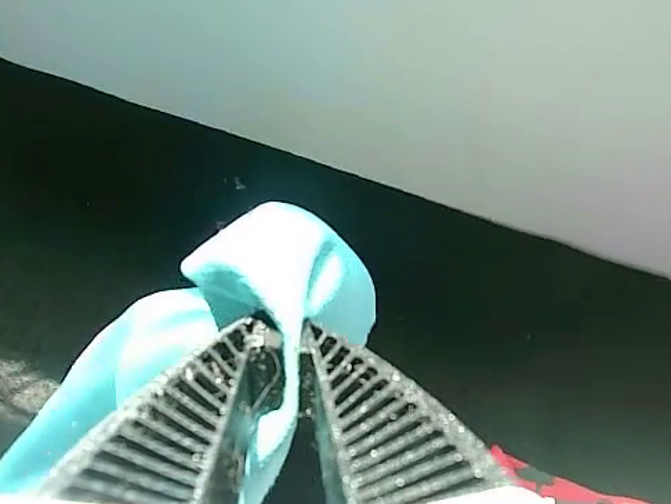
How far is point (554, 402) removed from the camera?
36.4 cm

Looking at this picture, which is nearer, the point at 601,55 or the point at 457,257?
the point at 601,55

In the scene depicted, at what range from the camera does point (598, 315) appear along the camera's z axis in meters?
0.396

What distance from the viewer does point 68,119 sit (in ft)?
1.356

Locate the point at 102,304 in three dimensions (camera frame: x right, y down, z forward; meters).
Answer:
(-0.132, 0.030, 0.353)

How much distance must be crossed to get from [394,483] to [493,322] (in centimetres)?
30.7

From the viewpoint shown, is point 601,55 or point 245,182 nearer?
point 601,55

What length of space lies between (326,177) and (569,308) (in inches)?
6.83

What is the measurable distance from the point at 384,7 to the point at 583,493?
260 mm

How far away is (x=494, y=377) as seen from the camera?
14.43 inches

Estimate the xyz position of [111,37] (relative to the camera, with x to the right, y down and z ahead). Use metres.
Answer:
(-0.147, -0.141, 0.403)

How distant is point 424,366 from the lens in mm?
363

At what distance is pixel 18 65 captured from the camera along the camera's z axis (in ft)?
1.418

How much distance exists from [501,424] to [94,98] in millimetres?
334

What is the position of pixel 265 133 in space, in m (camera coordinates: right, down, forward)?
(-0.048, -0.082, 0.427)

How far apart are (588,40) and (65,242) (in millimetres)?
308

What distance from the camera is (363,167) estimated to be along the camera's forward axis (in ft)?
1.413

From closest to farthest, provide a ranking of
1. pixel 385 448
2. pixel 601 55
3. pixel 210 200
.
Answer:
pixel 385 448 → pixel 601 55 → pixel 210 200

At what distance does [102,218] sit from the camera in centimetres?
38.0

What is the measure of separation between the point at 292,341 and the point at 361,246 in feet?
0.883

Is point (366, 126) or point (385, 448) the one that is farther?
point (366, 126)

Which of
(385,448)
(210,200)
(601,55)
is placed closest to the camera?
(385,448)

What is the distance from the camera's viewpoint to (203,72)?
40.1 centimetres
